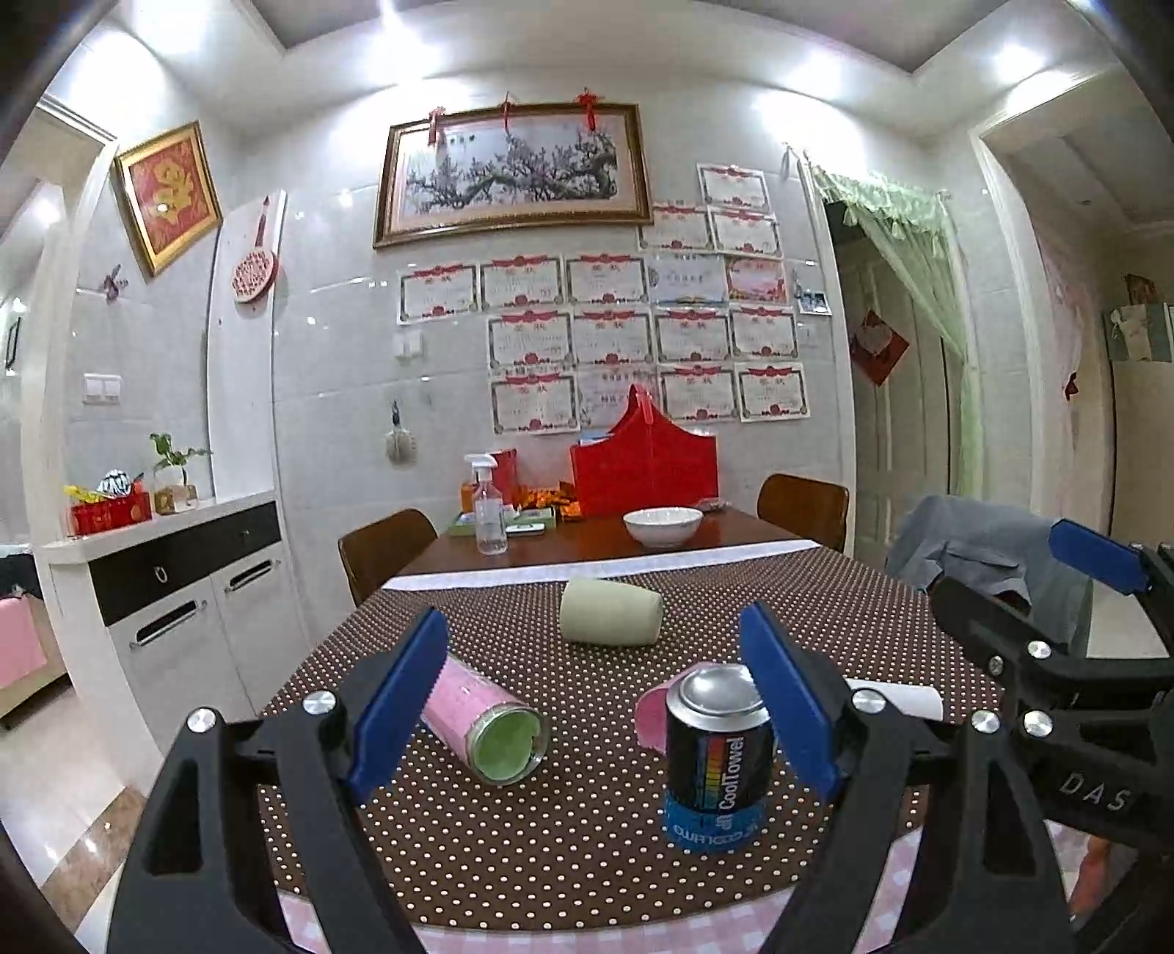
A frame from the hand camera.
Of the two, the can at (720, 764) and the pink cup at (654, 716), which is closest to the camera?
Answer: The can
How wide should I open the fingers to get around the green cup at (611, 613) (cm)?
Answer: 7.6 cm
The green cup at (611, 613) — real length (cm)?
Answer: 11.7 cm
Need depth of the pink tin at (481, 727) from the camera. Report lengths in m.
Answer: 0.275 m
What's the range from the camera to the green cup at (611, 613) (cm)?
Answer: 48.5 cm
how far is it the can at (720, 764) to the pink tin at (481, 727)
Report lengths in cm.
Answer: 16.4 cm
